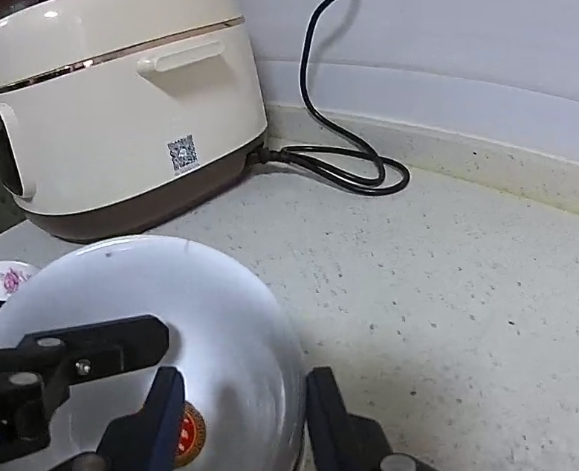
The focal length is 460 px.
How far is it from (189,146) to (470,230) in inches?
9.71

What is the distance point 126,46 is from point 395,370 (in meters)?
0.31

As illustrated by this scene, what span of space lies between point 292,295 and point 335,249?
0.06 metres

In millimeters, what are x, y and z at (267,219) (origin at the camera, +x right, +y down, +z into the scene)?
(-18, -14, 397)

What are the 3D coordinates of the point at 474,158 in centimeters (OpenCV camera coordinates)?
(18.4, -7.9, 43.0)

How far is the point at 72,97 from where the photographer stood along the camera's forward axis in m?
0.33

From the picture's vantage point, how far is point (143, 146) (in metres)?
0.37

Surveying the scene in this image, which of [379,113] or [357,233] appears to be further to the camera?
[379,113]

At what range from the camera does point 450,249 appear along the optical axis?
1.092ft

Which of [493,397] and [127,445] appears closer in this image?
[127,445]

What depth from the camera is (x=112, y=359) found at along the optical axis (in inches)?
4.70

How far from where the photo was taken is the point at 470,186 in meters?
0.41

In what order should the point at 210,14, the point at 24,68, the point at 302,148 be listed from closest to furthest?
the point at 24,68 < the point at 210,14 < the point at 302,148

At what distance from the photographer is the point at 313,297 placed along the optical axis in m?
0.30

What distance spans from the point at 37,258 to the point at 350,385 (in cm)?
31.6

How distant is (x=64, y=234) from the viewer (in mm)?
396

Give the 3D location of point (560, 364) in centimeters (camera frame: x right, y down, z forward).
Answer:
(16.1, 7.0, 22.9)

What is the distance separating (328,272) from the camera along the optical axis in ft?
1.07

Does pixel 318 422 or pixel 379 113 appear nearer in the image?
pixel 318 422

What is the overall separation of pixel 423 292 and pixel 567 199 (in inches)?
7.89

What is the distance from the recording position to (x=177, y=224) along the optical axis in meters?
0.41

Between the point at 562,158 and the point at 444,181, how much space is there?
0.12 meters

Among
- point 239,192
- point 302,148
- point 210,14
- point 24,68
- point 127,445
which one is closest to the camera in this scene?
point 127,445
